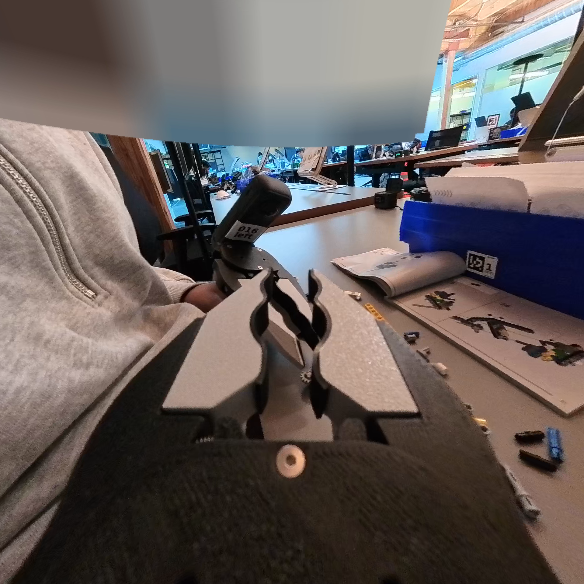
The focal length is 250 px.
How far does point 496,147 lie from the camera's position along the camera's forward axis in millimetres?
3698

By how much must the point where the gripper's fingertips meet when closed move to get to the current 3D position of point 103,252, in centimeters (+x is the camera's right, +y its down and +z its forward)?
(-14.6, -1.6, 3.7)

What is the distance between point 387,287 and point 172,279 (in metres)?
0.29

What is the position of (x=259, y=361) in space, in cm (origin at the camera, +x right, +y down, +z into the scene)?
(-1.0, 2.2, 7.6)

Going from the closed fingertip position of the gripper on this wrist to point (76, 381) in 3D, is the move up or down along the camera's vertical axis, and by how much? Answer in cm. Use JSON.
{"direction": "down", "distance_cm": 6.0}

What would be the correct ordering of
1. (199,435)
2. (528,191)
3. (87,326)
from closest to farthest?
(199,435), (87,326), (528,191)

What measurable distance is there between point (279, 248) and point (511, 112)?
5.56 metres

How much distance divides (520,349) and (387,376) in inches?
9.51

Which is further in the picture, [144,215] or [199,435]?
[144,215]

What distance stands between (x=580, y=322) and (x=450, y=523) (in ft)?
1.08

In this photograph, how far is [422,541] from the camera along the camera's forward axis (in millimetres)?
40

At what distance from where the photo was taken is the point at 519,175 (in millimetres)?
267

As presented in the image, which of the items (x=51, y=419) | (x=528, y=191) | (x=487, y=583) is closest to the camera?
(x=487, y=583)

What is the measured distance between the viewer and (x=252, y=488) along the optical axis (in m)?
0.05

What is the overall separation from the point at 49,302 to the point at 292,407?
182 millimetres

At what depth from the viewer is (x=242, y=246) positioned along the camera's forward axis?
0.29 metres

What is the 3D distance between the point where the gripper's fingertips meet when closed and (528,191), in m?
0.28

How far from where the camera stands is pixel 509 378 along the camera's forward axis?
0.668 ft

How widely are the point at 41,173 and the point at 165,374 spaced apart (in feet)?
0.56

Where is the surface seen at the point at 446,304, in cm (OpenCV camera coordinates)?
(19.2, 1.5, 30.4)

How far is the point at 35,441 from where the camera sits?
0.10 meters

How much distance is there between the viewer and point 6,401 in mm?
96

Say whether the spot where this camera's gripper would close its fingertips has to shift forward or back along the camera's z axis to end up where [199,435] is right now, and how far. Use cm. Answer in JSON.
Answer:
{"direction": "back", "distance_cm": 9.4}

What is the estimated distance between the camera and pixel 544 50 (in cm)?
428.0

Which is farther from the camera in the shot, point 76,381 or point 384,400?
point 76,381

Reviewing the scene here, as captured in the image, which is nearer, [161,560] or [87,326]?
[161,560]

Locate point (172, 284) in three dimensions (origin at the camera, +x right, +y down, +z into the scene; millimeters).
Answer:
(-149, -9, 305)
